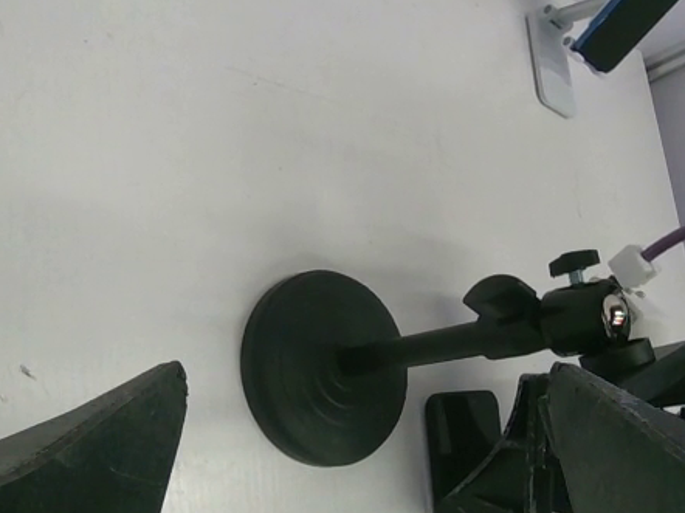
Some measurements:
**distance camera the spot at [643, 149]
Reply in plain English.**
I'd estimate 783 millimeters.

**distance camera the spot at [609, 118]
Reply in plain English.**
I'd estimate 731 millimeters.

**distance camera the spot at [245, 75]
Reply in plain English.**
I'd estimate 372 millimeters.

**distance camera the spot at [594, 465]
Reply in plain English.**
I'd estimate 113 millimeters.

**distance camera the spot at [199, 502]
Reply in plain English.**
I'd estimate 282 millimeters.

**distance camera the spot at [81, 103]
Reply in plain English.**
I'd estimate 301 millimeters.

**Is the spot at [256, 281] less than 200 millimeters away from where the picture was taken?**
No

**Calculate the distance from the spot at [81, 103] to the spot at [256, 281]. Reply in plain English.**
I get 121 millimeters.

